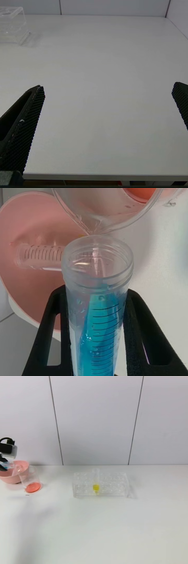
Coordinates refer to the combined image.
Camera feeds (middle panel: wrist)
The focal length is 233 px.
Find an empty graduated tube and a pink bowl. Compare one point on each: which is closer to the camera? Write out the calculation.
Empty graduated tube: pixel (38, 255), depth ~ 26.6 cm
Pink bowl: pixel (24, 282), depth ~ 30.0 cm
Depths: 26.6 < 30.0
Answer: empty graduated tube
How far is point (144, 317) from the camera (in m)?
0.102
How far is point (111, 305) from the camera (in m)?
0.109
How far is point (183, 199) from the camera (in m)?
0.209
